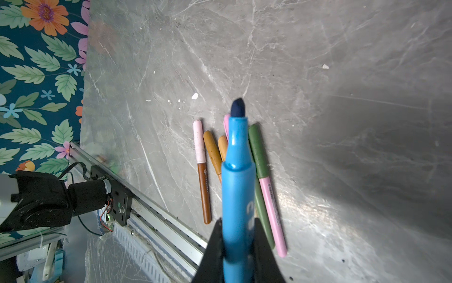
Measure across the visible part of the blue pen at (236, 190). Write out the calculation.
Physical span ≈ 1.3 cm
Opposite edges: (222, 190), (254, 190)
Span in the image = 254 − 222 = 32 px
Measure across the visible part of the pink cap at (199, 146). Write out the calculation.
Physical span ≈ 5.7 cm
Opposite edges: (197, 120), (201, 162)
Span in the image = √((201 − 197)² + (162 − 120)²) = 42 px
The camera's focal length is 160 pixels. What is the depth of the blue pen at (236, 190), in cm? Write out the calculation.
Distance from the camera = focal length × physical span / span in the image = 160 × 1.3 / 32 = 6.5 cm
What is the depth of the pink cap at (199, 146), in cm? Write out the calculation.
Distance from the camera = focal length × physical span / span in the image = 160 × 5.7 / 42 = 21.7 cm
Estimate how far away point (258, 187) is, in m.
0.183
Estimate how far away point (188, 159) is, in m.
0.252
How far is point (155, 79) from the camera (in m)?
0.299
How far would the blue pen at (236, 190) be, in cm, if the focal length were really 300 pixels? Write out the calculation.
Distance from the camera = focal length × physical span / span in the image = 300 × 1.3 / 32 = 12.2 cm
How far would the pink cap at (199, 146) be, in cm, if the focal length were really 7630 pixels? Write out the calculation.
Distance from the camera = focal length × physical span / span in the image = 7630 × 5.7 / 42 = 1035.5 cm
